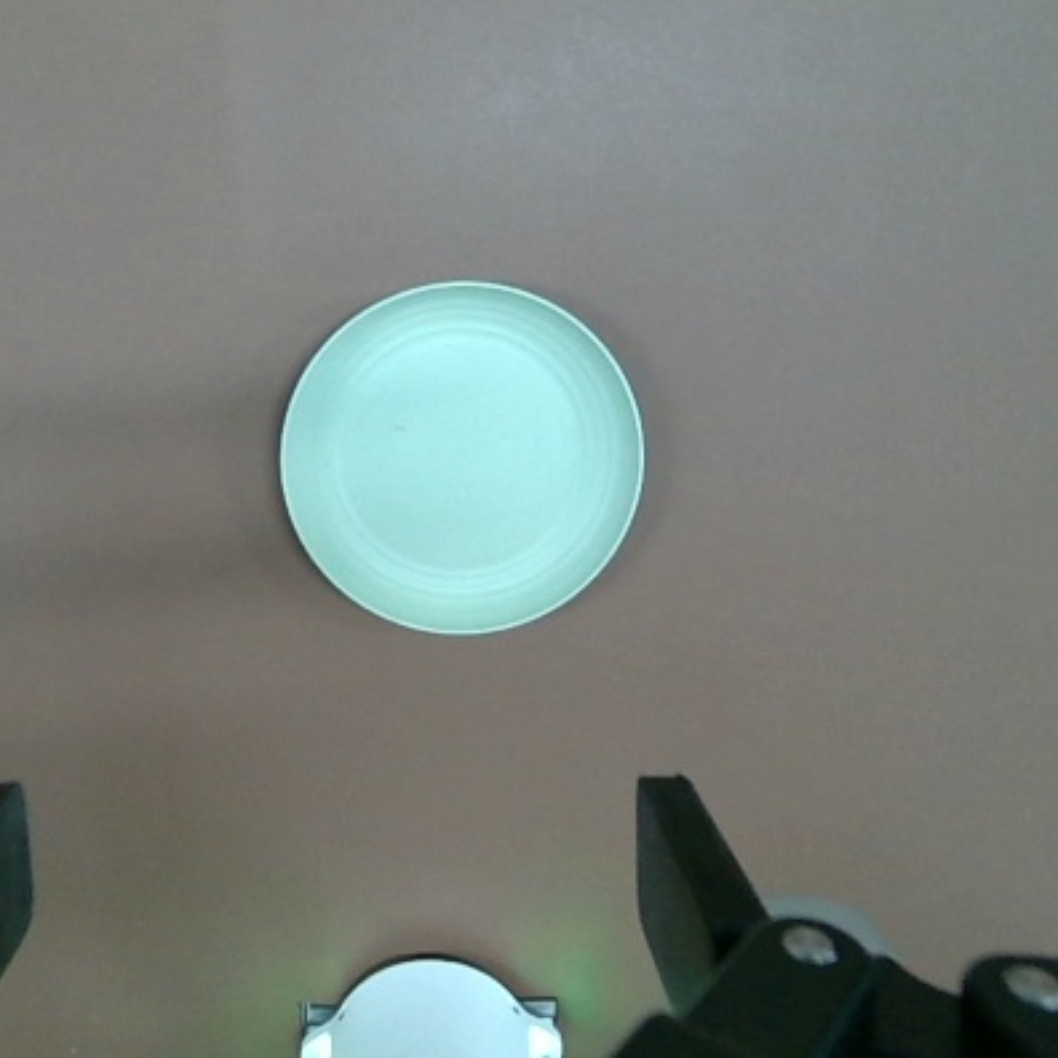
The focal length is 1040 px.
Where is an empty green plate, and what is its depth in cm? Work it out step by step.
Position in the image: (460, 455)
Edges: (334, 585), (589, 330)
Span in pixels = √((589 − 334)² + (585 − 330)²) = 361 px
True span ≈ 22.7 cm
Distance from the camera = focal length × true span ÷ span in pixels = 1040 × 22.7 ÷ 361 = 65.4 cm
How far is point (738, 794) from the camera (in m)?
0.71
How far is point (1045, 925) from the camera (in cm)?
72.2
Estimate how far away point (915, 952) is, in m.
0.73
